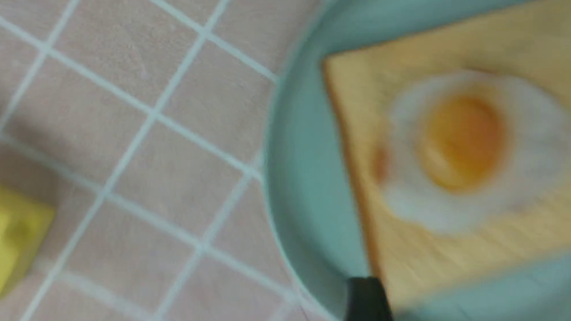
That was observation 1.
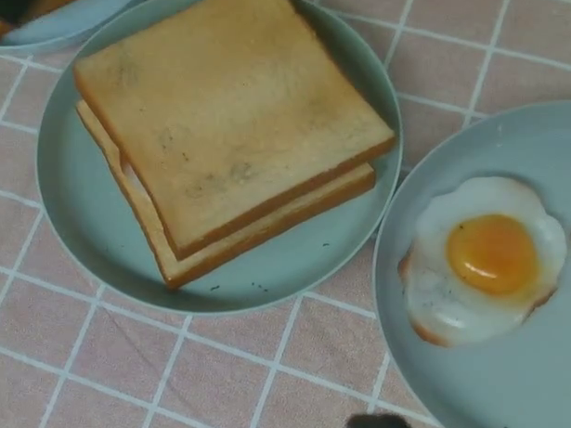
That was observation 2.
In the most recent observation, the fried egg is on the right.
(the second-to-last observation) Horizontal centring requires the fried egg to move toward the left.
